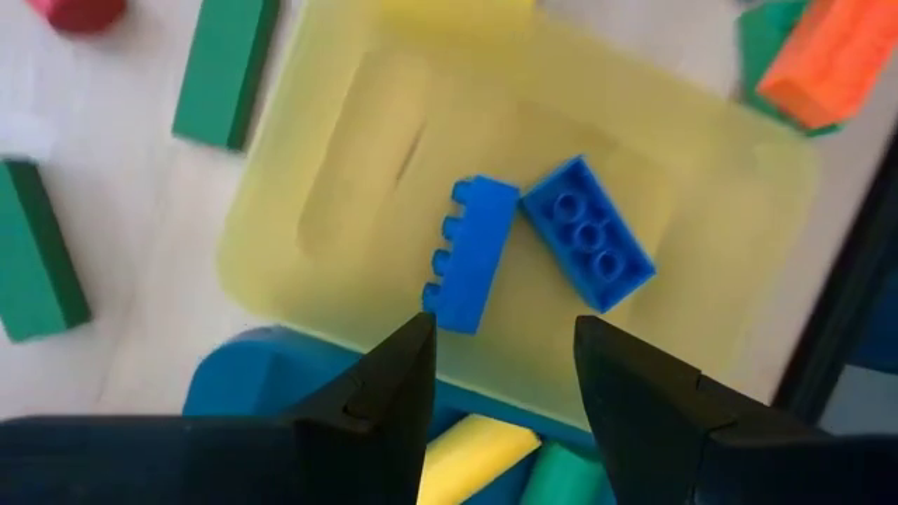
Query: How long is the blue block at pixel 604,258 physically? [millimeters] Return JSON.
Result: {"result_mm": 63}
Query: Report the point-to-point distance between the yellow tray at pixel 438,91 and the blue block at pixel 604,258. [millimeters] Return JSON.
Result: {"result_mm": 107}
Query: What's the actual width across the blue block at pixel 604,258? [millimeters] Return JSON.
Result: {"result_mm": 33}
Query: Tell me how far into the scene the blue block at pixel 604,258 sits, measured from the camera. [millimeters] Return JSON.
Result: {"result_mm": 203}
